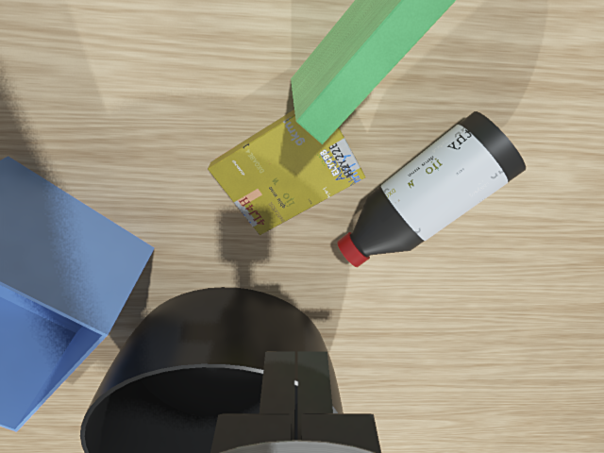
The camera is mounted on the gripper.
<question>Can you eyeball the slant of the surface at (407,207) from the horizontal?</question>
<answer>Approx. 36°.</answer>
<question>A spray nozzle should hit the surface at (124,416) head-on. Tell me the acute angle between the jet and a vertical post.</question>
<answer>Approx. 85°.</answer>
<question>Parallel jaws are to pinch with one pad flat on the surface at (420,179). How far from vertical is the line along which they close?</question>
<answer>Approx. 58°.</answer>
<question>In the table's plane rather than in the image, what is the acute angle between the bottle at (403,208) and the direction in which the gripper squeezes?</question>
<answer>Approx. 43°.</answer>
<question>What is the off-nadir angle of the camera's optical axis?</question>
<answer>Approx. 31°.</answer>
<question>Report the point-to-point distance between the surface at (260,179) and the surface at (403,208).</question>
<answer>Approx. 12 centimeters.</answer>
